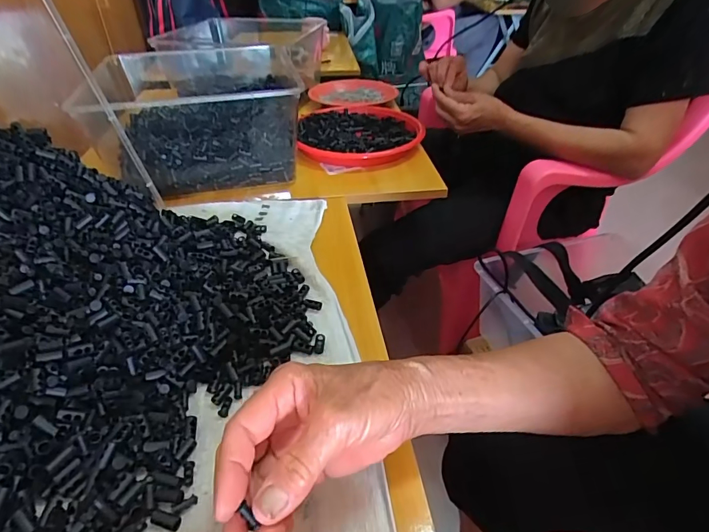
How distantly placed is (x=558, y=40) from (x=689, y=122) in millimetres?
281

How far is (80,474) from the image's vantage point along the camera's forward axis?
303 mm

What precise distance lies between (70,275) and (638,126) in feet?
2.582

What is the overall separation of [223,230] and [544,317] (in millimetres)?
534

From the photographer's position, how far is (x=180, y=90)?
95.3 cm

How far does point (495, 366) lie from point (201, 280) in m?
0.283

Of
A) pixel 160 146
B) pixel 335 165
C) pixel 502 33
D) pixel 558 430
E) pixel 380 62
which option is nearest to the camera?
pixel 558 430

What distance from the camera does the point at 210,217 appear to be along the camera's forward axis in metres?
0.586

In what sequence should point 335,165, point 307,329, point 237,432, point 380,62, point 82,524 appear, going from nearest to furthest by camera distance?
1. point 237,432
2. point 82,524
3. point 307,329
4. point 335,165
5. point 380,62

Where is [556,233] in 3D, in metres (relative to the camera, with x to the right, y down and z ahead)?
(0.387, -0.063, 0.831)

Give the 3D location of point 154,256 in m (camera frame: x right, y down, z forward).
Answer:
(-0.198, -0.009, 0.428)

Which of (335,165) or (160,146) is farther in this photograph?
(335,165)

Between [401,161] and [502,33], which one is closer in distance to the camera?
[401,161]

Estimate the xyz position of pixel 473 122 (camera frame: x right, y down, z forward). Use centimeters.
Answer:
(20.3, -24.5, 73.7)

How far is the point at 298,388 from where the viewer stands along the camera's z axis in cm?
26.0

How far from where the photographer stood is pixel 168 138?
0.737m

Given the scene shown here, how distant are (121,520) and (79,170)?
13.77 inches

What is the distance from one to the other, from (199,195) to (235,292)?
0.899 feet

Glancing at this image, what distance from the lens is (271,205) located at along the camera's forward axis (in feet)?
1.990

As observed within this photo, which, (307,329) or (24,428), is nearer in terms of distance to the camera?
(24,428)

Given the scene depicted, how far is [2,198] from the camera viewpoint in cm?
42.7

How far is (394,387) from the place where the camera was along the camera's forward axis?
266 mm

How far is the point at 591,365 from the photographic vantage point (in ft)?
1.115
